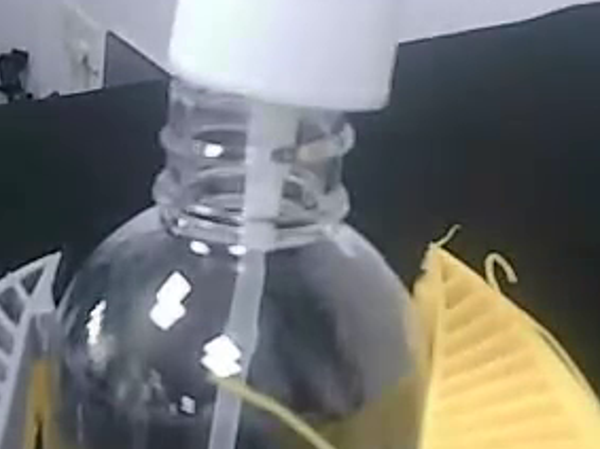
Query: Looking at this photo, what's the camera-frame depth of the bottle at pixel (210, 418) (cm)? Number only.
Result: 10
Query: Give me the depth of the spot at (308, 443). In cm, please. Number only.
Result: 10
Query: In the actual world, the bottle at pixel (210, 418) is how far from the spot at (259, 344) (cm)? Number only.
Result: 1
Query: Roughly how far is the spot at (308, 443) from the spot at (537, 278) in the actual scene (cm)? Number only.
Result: 40
